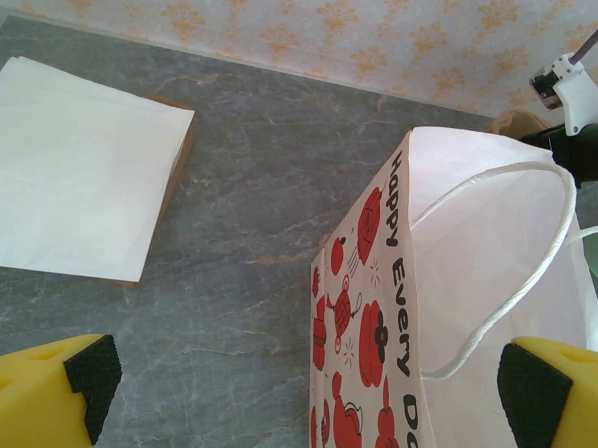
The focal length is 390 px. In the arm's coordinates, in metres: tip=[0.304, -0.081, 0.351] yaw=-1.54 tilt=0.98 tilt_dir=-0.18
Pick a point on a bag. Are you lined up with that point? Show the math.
Bag: at (459, 299)
Where the gripper would land if lowered vertically: (211, 405)
Error right in the picture: about 0.205 m
Error up in the picture: about 0.083 m
Picture right, in the arm's axes = (cos(yaw), sin(yaw)) = (cos(-1.54), sin(-1.54)) = (0.031, -1.000)
Picture up, in the arm's axes = (-sin(yaw), cos(yaw)) = (1.000, 0.031)
Move = error right * picture right + error up * picture up = 0.205 * (0.031, -1.000) + 0.083 * (1.000, 0.031) = (0.089, -0.202) m
Goal = tip + move = (0.304, -0.081) + (0.089, -0.202) = (0.393, -0.283) m
Length of the move = sqrt(0.089^2 + (-0.202)^2) = 0.221 m
Lined up (within 0.02 m)? 0.221 >= 0.02, so no
